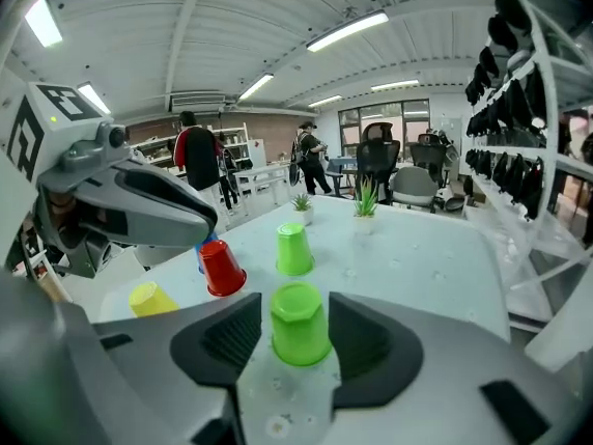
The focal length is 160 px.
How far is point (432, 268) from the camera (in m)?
0.212
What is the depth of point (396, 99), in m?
3.696
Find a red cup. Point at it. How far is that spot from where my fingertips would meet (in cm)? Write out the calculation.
Where the fingertips would meet: pixel (284, 289), depth ≈ 10.7 cm
Red cup: pixel (222, 268), depth ≈ 22.3 cm
Forward = object depth - fingertip depth = 22.3 - 10.7 = 11.6 cm
Right of the fingertips ≈ -10.5 cm
Down from the fingertips ≈ 2.8 cm
Straight-line distance = √(forward² + right² + down²) = √(11.6² + (-10.5)² + 2.8²) = 15.9 cm
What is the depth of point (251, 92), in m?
2.901
